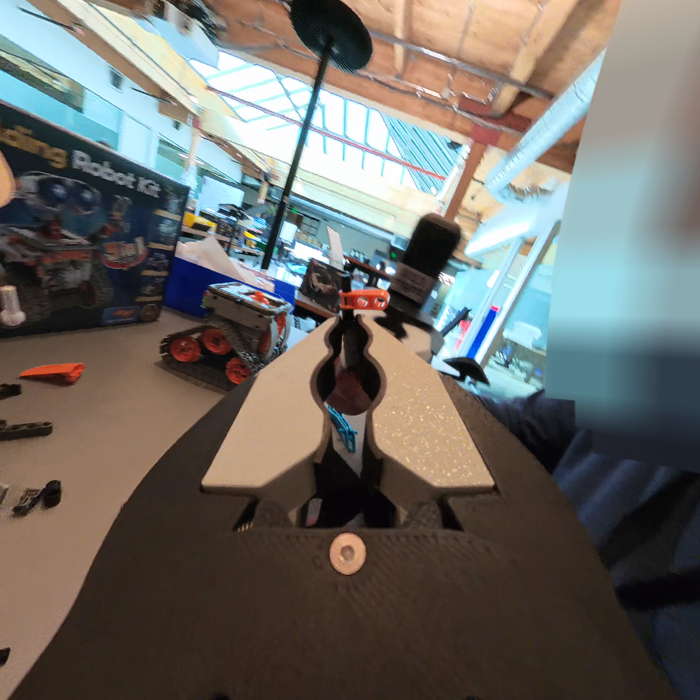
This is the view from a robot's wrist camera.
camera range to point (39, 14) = 442.7 cm.
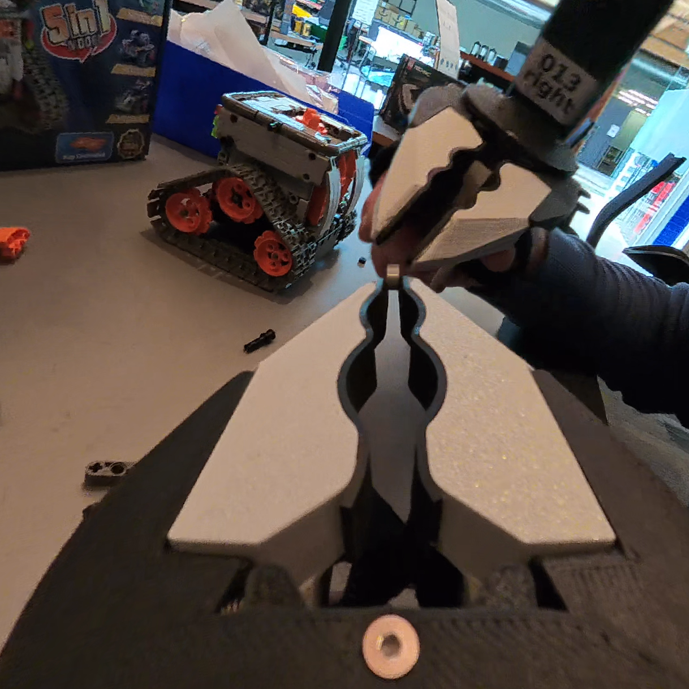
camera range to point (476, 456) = 7.5 cm.
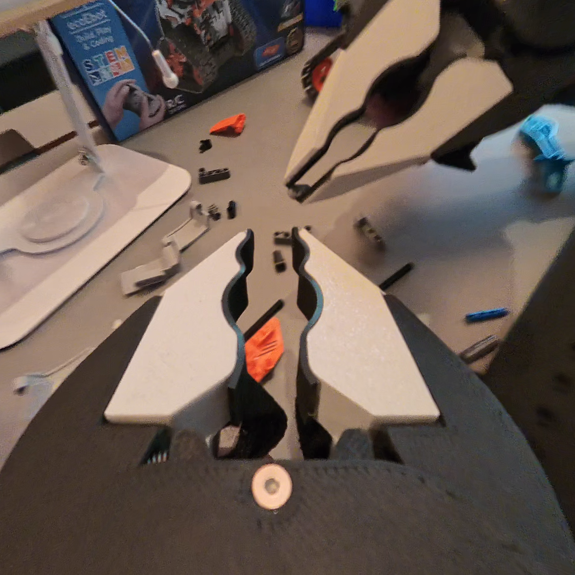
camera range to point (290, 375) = 20.0 cm.
